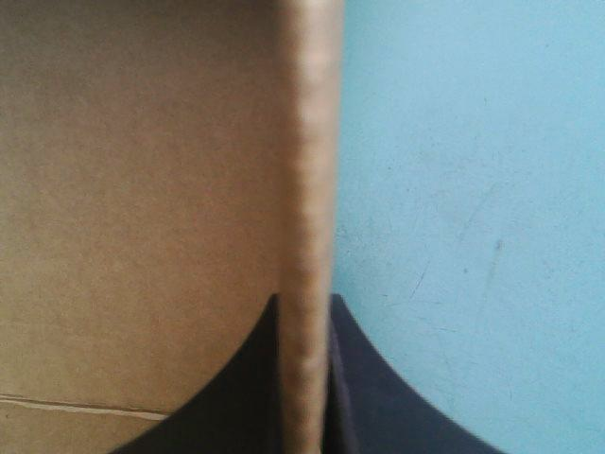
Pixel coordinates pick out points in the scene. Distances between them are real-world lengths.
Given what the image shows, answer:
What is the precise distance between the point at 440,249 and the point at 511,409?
0.137 metres

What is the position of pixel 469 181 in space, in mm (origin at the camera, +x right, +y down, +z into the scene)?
(156, -22, 437)

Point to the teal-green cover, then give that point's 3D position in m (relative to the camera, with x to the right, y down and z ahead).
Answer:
(473,189), at (0.159, -0.014, 0.434)

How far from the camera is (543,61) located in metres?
0.466

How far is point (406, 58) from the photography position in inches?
19.10

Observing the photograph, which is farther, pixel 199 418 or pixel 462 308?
pixel 462 308

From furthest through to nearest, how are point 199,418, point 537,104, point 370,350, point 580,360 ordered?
point 537,104 → point 580,360 → point 370,350 → point 199,418

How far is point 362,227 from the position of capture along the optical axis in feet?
1.425

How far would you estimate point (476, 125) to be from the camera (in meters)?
0.454

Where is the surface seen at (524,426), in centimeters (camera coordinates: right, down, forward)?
(17.4, 17.3, 36.9)

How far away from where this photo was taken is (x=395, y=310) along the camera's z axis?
0.408 metres

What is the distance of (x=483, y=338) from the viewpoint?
393 mm

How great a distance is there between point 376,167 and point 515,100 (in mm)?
150

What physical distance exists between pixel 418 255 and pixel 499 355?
0.103 metres

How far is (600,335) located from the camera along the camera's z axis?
38.4 cm

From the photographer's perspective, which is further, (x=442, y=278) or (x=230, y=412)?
(x=442, y=278)

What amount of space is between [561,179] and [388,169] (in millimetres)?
154

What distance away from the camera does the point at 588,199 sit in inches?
16.52
